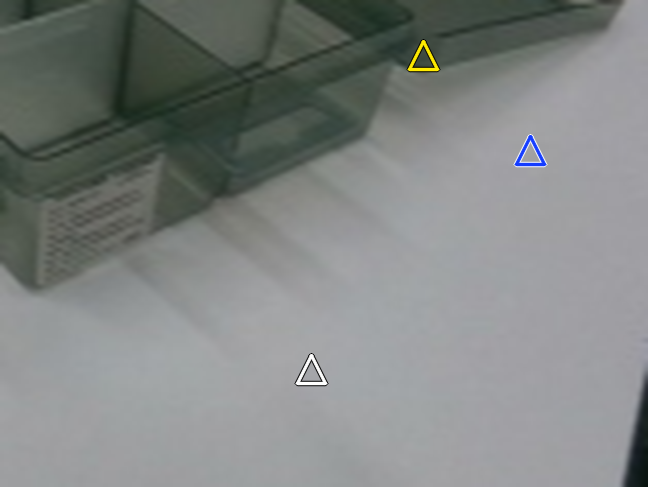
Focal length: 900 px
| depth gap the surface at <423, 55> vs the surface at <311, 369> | 0.089 m. |
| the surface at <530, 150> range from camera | 0.303 m. |
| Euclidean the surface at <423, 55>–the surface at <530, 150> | 0.045 m. |
